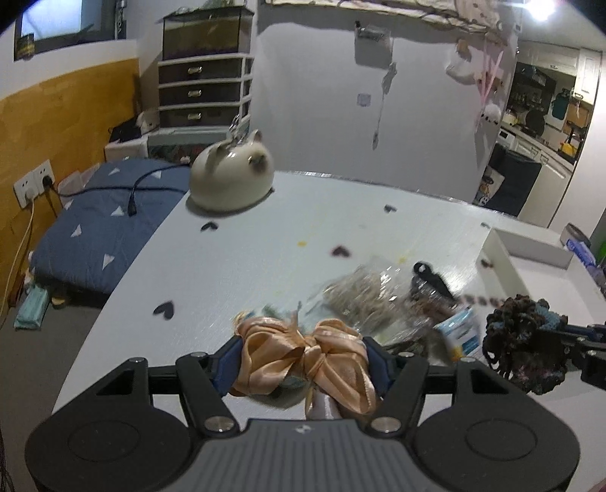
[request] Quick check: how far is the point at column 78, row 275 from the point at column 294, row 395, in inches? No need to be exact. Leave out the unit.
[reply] 23
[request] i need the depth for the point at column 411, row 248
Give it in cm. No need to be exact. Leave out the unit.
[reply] 46
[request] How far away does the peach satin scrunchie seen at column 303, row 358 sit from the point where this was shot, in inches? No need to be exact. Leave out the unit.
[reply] 5
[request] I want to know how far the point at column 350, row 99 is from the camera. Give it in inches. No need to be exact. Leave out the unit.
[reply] 39
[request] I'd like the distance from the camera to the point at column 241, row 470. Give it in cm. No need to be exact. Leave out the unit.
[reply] 5
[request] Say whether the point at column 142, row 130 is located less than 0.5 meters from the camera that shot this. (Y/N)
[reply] N
